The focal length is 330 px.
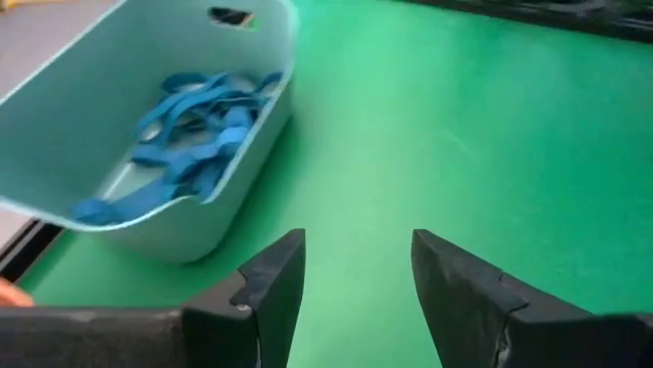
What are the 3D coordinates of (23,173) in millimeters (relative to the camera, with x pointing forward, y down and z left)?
(278, -13, 259)

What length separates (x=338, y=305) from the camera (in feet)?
0.93

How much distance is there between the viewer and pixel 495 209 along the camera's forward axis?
1.069 ft

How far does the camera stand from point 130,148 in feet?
1.24

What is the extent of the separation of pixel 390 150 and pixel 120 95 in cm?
30.1

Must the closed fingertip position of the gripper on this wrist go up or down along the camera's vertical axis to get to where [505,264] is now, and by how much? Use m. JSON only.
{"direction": "down", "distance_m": 0.049}

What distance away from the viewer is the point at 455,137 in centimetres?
37.4

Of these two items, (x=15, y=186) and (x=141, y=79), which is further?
(x=141, y=79)

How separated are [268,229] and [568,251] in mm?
280

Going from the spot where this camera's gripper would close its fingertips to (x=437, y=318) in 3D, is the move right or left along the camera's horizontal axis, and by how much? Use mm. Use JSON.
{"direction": "right", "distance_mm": 18}

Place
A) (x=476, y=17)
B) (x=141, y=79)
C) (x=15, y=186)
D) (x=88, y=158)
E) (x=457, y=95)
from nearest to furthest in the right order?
1. (x=15, y=186)
2. (x=88, y=158)
3. (x=141, y=79)
4. (x=457, y=95)
5. (x=476, y=17)

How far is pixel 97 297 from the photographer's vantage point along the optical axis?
29.6 centimetres

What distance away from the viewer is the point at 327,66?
448 millimetres

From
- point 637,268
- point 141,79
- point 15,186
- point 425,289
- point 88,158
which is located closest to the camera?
point 425,289

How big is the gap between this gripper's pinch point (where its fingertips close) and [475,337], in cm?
4.8

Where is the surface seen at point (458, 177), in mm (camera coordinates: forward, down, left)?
(347, -11, -136)

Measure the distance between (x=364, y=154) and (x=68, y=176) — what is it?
298mm

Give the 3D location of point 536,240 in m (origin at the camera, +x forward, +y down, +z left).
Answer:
(0.307, 0.049, -0.194)

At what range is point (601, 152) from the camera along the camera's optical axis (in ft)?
1.17

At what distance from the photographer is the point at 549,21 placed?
0.47 meters

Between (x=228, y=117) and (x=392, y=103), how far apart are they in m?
0.20

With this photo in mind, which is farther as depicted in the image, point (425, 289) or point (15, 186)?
point (15, 186)

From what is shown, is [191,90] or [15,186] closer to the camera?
[15,186]

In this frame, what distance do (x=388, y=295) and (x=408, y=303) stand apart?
0.02 m

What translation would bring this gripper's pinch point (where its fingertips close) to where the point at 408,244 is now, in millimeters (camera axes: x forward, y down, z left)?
(201, 34, -65)

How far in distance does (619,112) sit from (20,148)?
61.4 cm

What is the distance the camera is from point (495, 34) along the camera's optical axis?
18.42 inches
